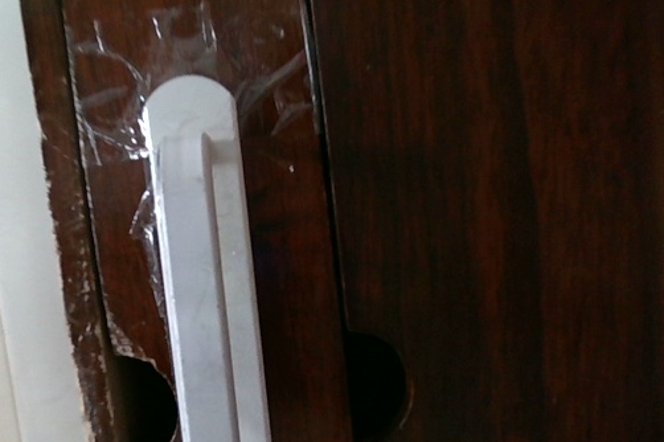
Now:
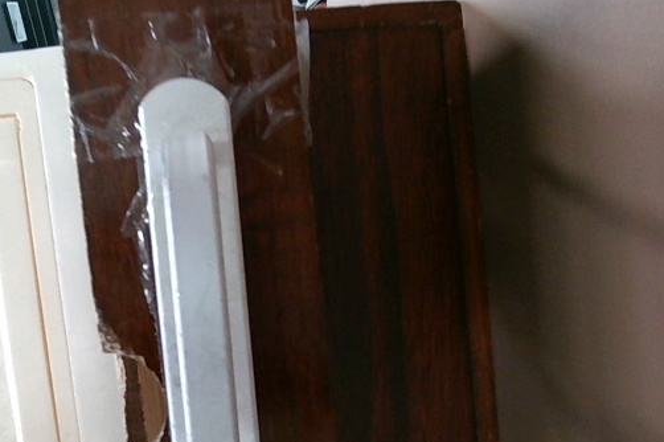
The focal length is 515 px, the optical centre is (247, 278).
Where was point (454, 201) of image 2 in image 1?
[633, 161]
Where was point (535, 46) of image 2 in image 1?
out of view
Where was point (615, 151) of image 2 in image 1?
out of view
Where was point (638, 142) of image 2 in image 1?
out of view
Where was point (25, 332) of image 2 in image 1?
out of view
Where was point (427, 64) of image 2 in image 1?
out of view
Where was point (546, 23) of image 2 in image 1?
out of view
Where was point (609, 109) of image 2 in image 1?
out of view
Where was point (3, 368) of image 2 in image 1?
out of view
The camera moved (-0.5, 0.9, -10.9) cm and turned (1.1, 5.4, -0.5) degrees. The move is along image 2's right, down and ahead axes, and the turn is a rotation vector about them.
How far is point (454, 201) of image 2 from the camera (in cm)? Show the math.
Match in image 1: (633, 161)
Lens distortion: small
Corrected for the turn = (633, 161) rotated by (-1.1, -5.4, 0.5) degrees = (562, 181)
Shift in x = 562 - 454 = 108 px
Pixels from centre = 562 - 247 = 315 px
Depth = (focal length * move right - pixels from centre * move ahead) / shift = (515 * (-0.5) - 315 * (-10.9)) / 108 = (-257.5 - (-3433.5)) / 108 = 3176 / 108 = 29.4 cm
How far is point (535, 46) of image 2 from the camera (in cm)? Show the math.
Match in image 1: out of view, so can't triangulate
Estimated depth: about 23.0 cm
